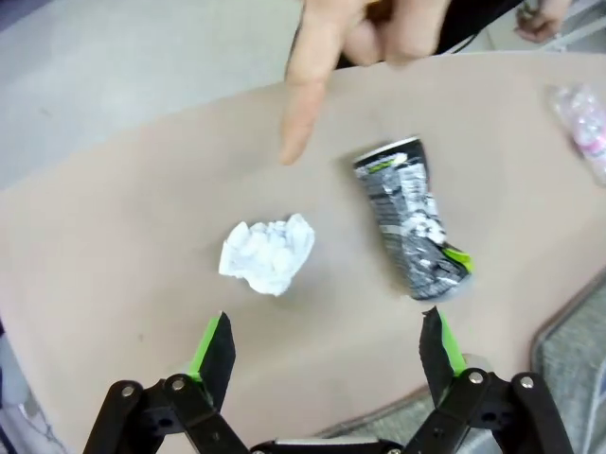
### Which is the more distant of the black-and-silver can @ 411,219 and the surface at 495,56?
the surface at 495,56

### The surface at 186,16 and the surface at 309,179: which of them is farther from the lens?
the surface at 186,16

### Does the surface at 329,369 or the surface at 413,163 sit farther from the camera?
the surface at 329,369

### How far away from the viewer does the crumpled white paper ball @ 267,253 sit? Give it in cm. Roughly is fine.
about 22 cm

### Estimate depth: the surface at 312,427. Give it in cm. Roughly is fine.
about 25 cm

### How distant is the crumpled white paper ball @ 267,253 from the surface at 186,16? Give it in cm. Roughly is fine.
about 130 cm

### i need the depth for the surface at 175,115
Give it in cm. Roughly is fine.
about 23 cm

